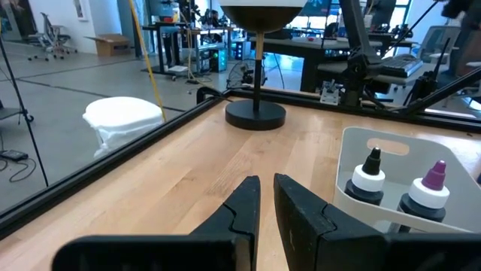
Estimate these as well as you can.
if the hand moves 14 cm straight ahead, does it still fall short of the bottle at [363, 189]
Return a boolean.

False

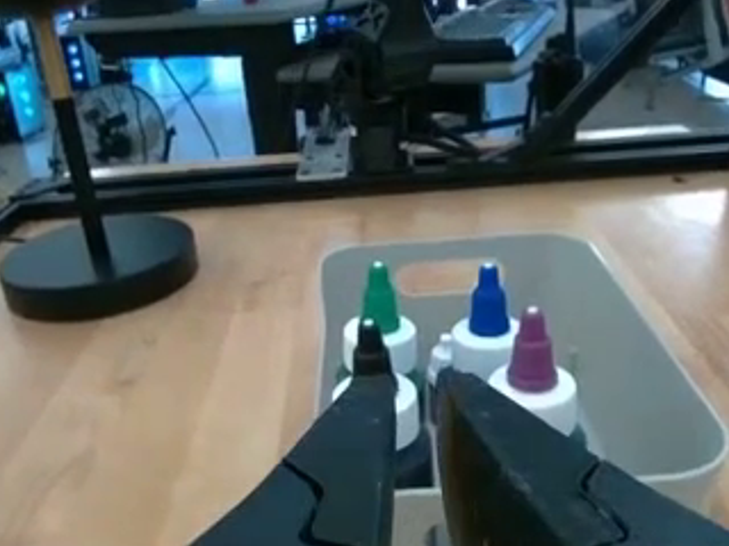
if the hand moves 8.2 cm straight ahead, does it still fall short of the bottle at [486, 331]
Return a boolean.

True

